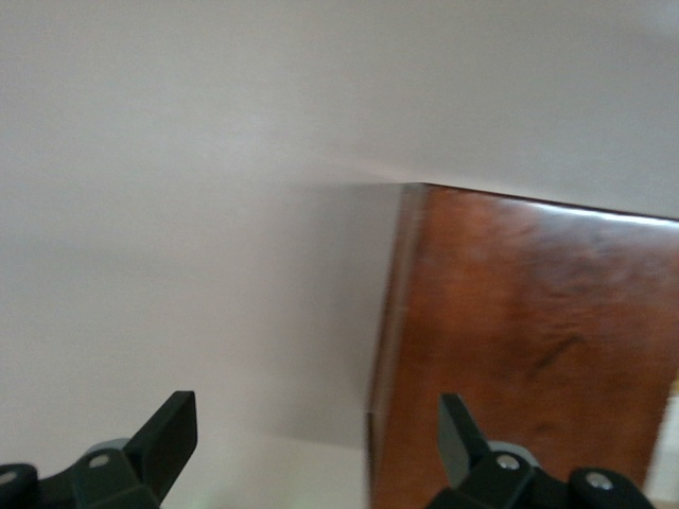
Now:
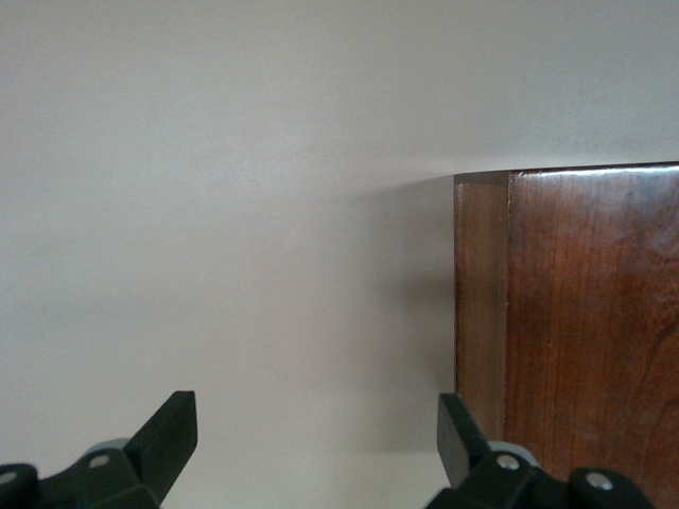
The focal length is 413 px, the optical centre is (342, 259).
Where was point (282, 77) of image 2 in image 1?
[255, 58]
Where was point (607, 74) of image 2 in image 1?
[561, 115]
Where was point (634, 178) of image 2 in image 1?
[539, 213]
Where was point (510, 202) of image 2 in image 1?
[422, 213]
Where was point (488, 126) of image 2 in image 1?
[443, 143]
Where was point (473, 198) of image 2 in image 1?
[410, 208]
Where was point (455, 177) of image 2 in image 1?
[403, 186]
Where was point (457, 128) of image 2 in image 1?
[414, 139]
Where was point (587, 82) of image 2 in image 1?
[541, 119]
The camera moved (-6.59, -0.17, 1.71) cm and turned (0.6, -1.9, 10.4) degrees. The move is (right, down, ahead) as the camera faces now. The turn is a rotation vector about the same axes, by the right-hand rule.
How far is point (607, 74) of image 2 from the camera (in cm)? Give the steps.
Match in image 1: (561, 115)
Lens distortion: small
Without the rotation = (561, 115) rotated by (-0.6, 1.9, -10.4) degrees = (548, 79)
Shift in x = 548 - 607 = -59 px
Pixels from centre = 548 - 342 = 206 px
Depth = (focal length * move right - pixels from centre * move ahead) / shift = (413 * (-6.59) - 206 * 1.71) / (-59) = (-2721.67 - 352.26) / (-59) = -3073.93 / (-59) = 52.1 cm
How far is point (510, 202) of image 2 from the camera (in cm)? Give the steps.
Match in image 1: (422, 213)
Lens distortion: small
Without the rotation = (422, 213) rotated by (-0.6, 1.9, -10.4) degrees = (427, 202)
Shift in x = 427 - 510 = -83 px
Pixels from centre = 427 - 342 = 85 px
Depth = (focal length * move right - pixels from centre * move ahead) / shift = (413 * (-6.59) - 85 * 1.71) / (-83) = (-2721.67 - 145.35) / (-83) = -2867.02 / (-83) = 34.5 cm
